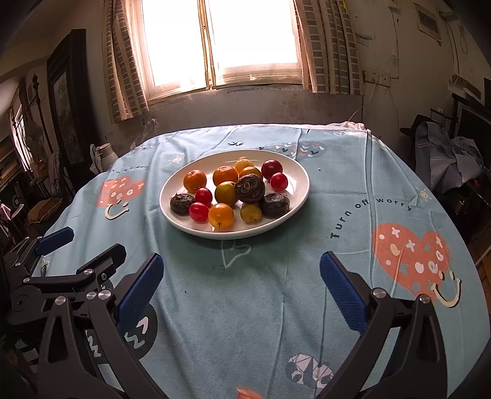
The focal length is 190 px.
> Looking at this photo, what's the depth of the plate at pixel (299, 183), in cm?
31.1 cm.
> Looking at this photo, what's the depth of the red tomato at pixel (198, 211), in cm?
26.9 cm.
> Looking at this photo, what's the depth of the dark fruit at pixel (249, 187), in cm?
26.0 cm.
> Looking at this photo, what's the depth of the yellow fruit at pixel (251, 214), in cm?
25.6 cm.
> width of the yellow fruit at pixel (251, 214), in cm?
3.0 cm.
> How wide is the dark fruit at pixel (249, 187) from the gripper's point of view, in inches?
1.7 in.
